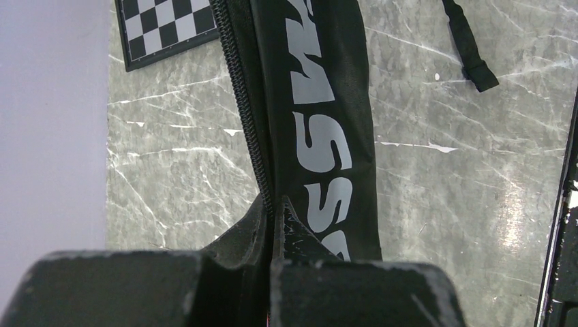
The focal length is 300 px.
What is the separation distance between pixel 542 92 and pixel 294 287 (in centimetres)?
40.6

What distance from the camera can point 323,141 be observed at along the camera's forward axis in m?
0.177

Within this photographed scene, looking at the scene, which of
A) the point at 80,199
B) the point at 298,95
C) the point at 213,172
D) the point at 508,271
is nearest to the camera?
the point at 298,95

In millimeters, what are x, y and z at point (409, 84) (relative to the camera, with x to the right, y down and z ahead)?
(151, -101, 365)

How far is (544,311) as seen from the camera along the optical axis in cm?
32.8

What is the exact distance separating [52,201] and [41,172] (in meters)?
0.054

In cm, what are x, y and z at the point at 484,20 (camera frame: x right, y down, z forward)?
(22.4, -16.5, 33.1)

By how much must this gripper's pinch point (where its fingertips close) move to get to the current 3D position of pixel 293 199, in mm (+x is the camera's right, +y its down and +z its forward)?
(9, 0, 3)

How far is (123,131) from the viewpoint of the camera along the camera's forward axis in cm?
55.4

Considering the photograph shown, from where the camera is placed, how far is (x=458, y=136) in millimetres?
349

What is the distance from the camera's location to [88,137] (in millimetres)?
543

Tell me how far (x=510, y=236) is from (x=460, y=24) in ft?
0.825

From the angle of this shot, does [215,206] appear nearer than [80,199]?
Yes

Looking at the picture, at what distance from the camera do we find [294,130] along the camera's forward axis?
0.150 m

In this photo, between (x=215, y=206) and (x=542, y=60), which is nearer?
(x=542, y=60)

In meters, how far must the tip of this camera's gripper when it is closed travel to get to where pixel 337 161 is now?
0.060

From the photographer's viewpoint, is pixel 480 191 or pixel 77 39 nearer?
pixel 480 191

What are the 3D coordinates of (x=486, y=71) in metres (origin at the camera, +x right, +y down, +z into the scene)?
(0.223, -0.106, 0.328)

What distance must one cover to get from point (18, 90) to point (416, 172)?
23.07 inches

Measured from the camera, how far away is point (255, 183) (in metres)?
0.456

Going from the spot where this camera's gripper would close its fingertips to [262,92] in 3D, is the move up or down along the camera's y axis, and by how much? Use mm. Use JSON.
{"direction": "up", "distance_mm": 46}

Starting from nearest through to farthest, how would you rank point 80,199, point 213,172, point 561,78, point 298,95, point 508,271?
point 298,95 → point 561,78 → point 508,271 → point 213,172 → point 80,199

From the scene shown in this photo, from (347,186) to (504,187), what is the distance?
0.802 feet

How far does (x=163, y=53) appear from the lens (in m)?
0.481

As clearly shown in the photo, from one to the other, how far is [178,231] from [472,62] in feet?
1.655

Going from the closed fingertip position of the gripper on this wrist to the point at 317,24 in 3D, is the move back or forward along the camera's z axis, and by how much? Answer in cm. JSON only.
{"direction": "forward", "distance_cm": 2.7}

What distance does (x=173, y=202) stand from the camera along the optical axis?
52.0 centimetres
